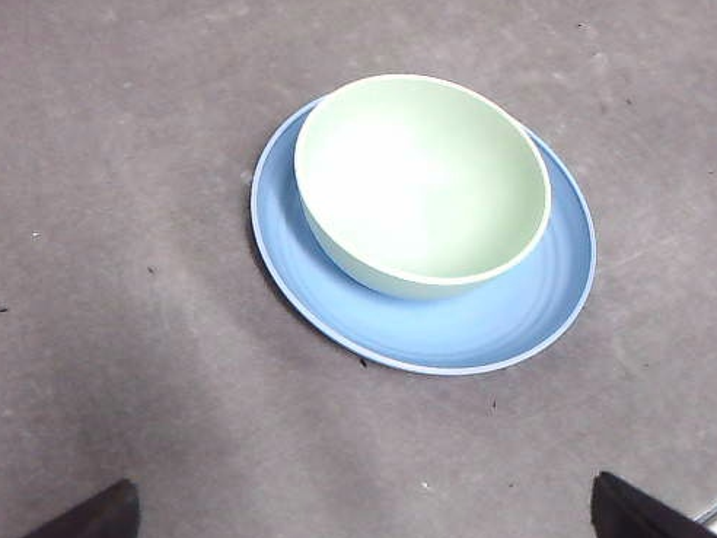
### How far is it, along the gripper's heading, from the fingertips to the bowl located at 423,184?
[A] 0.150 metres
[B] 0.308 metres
B

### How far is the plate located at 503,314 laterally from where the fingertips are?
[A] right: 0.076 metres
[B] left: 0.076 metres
A

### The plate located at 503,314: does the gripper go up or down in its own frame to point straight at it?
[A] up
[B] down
B

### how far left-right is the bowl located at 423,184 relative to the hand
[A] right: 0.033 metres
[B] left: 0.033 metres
A

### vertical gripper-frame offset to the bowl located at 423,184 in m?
Up: 0.016 metres

